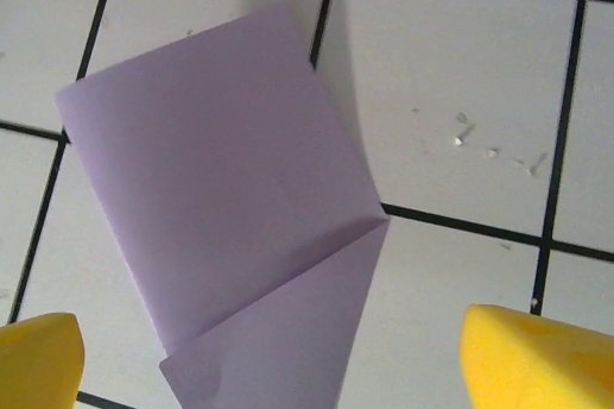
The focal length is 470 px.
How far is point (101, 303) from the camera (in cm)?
19.2
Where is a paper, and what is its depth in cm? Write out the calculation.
Location: (222, 193)
Edges: (137, 285), (376, 191)
Span in the image = sqrt((376 - 137)**2 + (285 - 191)**2) = 257 px
Physical span ~ 9.7 cm
Depth = focal length * physical span / span in the image = 470 * 9.7 / 257 = 17.7 cm
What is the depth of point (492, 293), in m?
0.173
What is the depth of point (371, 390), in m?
0.174
